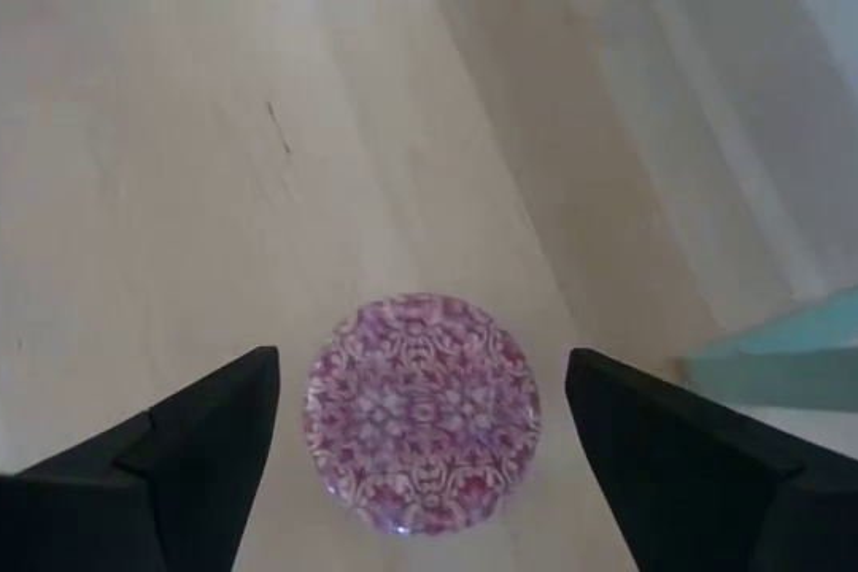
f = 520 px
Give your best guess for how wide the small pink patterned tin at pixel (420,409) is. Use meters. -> I'd estimate 0.061 meters.
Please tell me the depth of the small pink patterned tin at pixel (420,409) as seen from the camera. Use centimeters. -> Approximately 13.3 centimeters.
